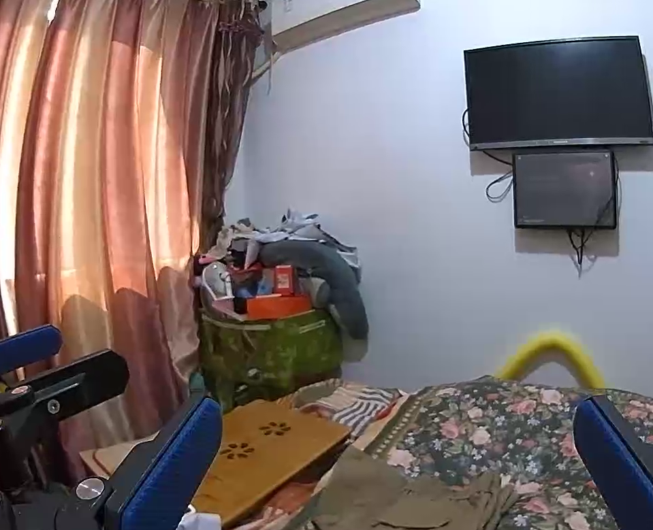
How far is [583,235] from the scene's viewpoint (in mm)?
1364

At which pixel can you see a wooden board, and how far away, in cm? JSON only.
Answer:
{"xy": [265, 459], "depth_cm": 86.1}

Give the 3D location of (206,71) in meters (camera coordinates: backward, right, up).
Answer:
(-2.110, -0.699, 1.066)

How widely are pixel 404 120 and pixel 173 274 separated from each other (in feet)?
4.290

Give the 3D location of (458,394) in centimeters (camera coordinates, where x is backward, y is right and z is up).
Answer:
(-92.6, 30.6, -30.7)

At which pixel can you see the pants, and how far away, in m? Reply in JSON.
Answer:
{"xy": [408, 507], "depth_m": 0.548}

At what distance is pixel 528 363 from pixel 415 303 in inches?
22.22

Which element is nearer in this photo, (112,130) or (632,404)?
(632,404)

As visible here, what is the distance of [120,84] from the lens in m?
1.714

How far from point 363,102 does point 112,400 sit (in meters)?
1.749

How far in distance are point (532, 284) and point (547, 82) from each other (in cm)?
80.3

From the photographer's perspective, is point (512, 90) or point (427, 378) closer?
point (512, 90)

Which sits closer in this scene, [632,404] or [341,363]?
[632,404]

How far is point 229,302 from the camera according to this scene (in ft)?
6.181

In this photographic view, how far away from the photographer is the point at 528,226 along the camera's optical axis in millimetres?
1439

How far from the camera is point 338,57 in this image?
1983mm

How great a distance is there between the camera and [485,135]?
1.507 meters

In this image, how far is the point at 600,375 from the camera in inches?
52.99

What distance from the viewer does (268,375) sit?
1.758 m
